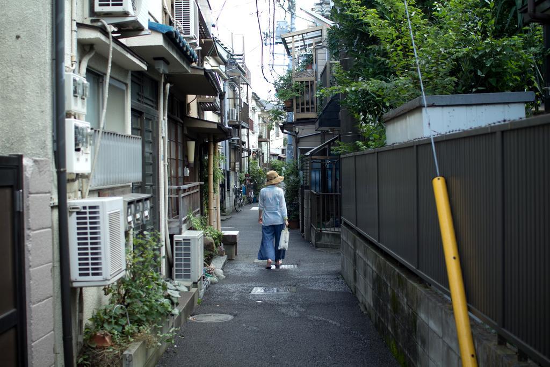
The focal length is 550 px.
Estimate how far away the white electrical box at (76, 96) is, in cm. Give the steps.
Edges: (76, 74), (76, 113)
Real size ≈ 31.9 cm
Size in the image = 113 - 74 = 39 px
Depth = focal length × real size / size in the image = 550 × 31.9 / 39 = 449.9 cm
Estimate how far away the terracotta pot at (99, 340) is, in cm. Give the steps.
Edges: (90, 340), (112, 340)
Real size ≈ 19.4 cm
Size in the image = 112 - 90 = 22 px
Depth = focal length × real size / size in the image = 550 × 19.4 / 22 = 485.0 cm
